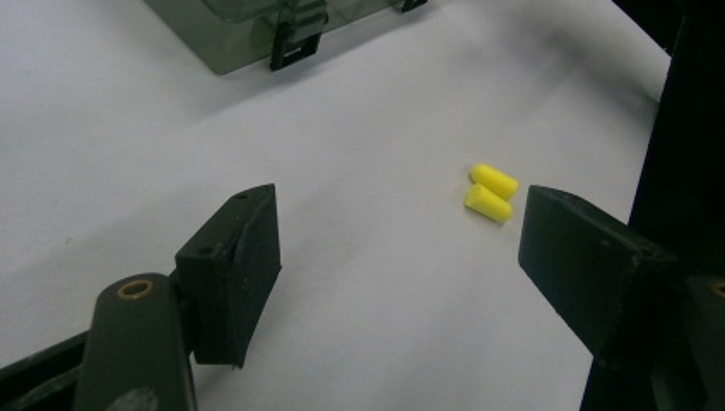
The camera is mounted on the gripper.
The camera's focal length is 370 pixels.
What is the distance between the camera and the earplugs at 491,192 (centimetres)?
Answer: Somewhere near 19.7 centimeters.
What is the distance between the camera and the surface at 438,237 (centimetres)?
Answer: Somewhere near 17.6 centimeters.
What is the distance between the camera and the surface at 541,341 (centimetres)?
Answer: Somewhere near 17.4 centimeters.
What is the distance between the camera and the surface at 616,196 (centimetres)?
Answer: Somewhere near 25.9 centimeters.
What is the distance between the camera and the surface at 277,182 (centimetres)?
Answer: Somewhere near 15.3 centimeters.
